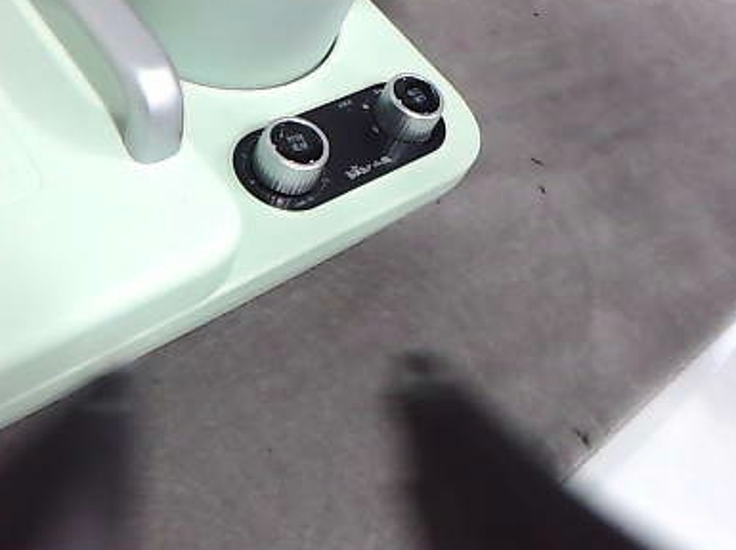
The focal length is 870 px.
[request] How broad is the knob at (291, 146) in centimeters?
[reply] 3.3 cm
